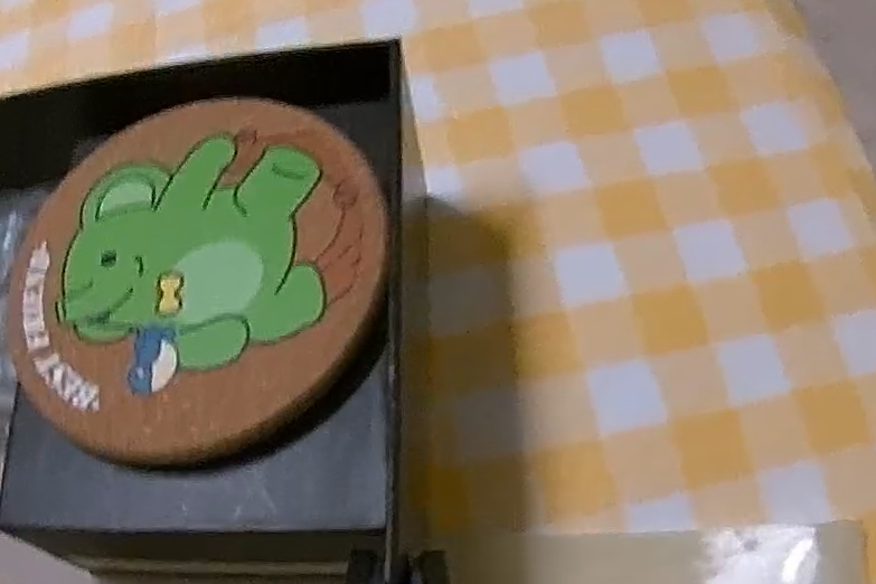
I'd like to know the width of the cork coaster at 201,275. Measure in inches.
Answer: 3.8
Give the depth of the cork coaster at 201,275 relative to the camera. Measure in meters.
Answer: 0.189
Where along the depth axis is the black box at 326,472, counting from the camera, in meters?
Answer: 0.174
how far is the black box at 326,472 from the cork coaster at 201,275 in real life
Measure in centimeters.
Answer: 5.5
